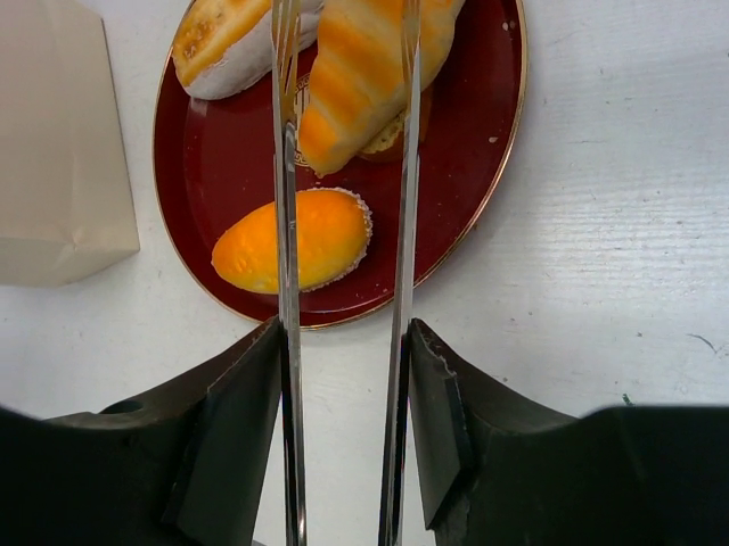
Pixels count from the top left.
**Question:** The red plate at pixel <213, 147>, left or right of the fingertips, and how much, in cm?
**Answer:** 12.2 cm left

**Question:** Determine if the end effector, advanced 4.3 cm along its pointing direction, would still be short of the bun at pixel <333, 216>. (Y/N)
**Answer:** Y

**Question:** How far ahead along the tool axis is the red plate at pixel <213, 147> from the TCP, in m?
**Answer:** roughly 0.239 m

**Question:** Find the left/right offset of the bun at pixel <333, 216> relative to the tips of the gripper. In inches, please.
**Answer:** 0.5 in left

